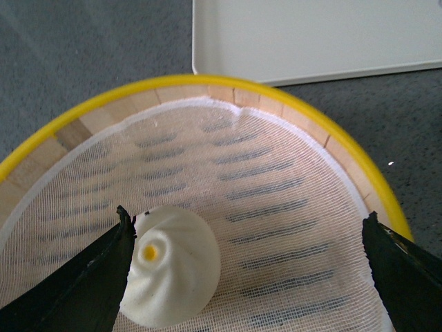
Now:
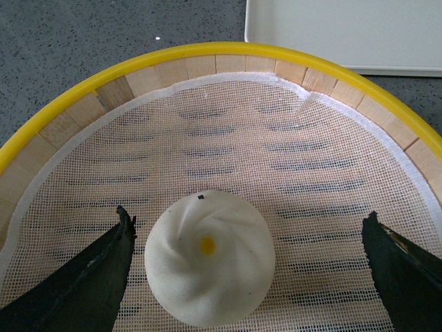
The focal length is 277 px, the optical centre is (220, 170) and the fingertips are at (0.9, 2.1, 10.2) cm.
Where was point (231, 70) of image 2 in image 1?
[172, 99]
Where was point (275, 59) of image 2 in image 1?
[205, 85]
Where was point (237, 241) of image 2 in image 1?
[176, 246]
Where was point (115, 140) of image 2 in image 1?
[80, 175]
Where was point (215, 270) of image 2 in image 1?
[158, 273]
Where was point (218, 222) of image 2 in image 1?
[159, 232]
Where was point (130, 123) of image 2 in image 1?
[92, 158]
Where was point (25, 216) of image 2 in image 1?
[2, 254]
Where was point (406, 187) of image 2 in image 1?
[332, 178]
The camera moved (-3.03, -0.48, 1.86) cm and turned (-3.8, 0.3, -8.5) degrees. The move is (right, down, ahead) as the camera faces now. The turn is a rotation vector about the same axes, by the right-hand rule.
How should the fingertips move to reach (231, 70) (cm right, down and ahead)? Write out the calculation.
In image 1: (172, 99)
Lens distortion: small
Corrected for the turn = (172, 99) rotated by (3.8, -0.3, 8.5) degrees = (182, 72)
Parallax in x = 182 − 231 = -49 px
Pixels from centre = 182 − 220 = -38 px
Depth = (focal length × move right − pixels from centre × move ahead) / parallax = (277 × (-3.03) − (-38) × 1.86) / (-49) = (-839.31 − (-70.68)) / (-49) = -768.63 / (-49) = 15.7 cm
Right of the camera = (x − centre x) × depth / focal length = (231 − 220) × 15.7 / 277 = 0.6 cm
Down from the camera = (y − centre y) × depth / focal length = (70 − 170) × 15.7 / 277 = -5.7 cm
From the fingertips = (right, down, depth) − fingertips = (0.6, -5.7, 15.7) − (0.9, 2.1, 10.2) = (-0.3, -7.8, 5.5) cm
Between the fingers? no
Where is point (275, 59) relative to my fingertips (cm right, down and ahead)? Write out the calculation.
In image 1: (205, 85)
Lens distortion: small
Corrected for the turn = (205, 85) rotated by (3.8, -0.3, 8.5) degrees = (218, 63)
Parallax in x = 218 − 275 = -57 px
Pixels from centre = 218 − 220 = -2 px
Depth = (focal length × move right − pixels from centre × move ahead) / parallax = (277 × (-3.03) − (-2) × 1.86) / (-57) = (-839.31 − (-3.72)) / (-57) = -835.59 / (-57) = 14.7 cm
Right of the camera = (x − centre x) × depth / focal length = (275 − 220) × 14.7 / 277 = 2.9 cm
Down from the camera = (y − centre y) × depth / focal length = (59 − 170) × 14.7 / 277 = -5.9 cm
From the fingertips = (right, down, depth) − fingertips = (2.9, -5.9, 14.7) − (0.9, 2.1, 10.2) = (2.0, -8.0, 4.5) cm
Between the fingers? no
